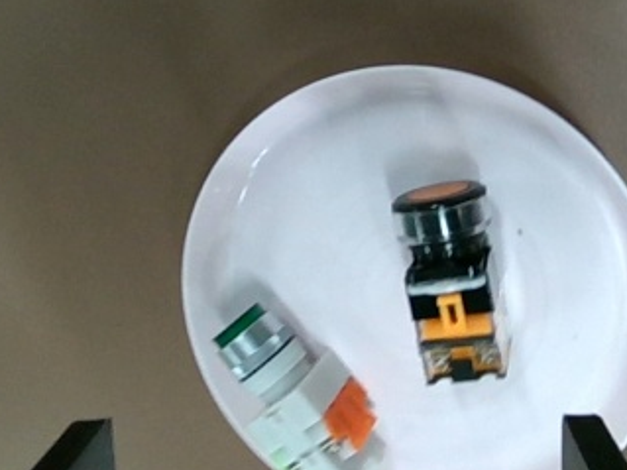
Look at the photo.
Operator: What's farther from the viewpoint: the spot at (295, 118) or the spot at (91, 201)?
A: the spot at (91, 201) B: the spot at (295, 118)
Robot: A
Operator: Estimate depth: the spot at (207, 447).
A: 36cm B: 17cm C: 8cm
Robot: A
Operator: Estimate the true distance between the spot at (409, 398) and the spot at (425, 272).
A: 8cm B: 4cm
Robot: A
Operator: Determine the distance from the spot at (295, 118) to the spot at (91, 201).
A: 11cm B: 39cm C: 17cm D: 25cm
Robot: A
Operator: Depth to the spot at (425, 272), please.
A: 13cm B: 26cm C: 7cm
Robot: B
